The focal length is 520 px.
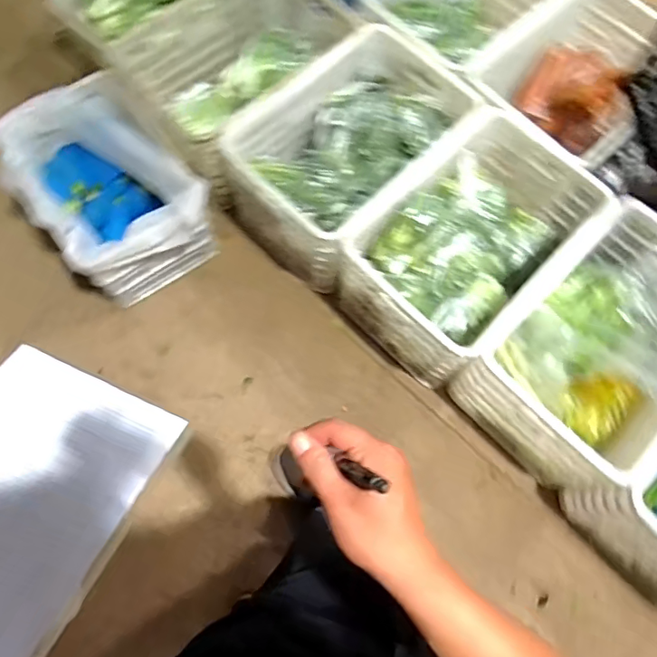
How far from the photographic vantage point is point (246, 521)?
129.6 cm

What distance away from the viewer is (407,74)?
1.461 m

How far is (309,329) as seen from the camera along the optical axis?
57.57 inches

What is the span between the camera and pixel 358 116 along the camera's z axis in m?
1.409

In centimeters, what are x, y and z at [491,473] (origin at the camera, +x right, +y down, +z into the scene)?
(41.3, 36.7, 131.7)

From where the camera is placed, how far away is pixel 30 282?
1.449 m

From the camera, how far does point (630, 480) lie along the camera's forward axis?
1.040m

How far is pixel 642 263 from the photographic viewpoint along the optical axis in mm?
1262

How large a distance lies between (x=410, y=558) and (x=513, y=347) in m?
1.041

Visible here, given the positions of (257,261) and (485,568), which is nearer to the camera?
(485,568)

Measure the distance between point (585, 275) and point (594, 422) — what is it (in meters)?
0.384

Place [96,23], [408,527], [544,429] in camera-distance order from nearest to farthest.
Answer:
[408,527] < [544,429] < [96,23]

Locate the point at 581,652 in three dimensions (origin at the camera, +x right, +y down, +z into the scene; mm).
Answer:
(587, 753, 1210)

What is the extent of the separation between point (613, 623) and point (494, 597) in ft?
0.907

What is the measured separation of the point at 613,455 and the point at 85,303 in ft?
4.517

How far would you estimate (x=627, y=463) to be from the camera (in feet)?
3.504

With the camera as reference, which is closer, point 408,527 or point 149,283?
point 408,527

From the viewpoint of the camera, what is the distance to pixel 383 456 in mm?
393

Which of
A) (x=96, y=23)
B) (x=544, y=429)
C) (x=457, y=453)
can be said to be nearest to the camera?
(x=544, y=429)

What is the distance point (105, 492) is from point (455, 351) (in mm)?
816

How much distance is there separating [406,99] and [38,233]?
1.102 m

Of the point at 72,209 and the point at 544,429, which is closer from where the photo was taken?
the point at 544,429

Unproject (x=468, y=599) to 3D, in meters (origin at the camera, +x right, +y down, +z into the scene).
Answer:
(0.097, 0.188, 0.361)
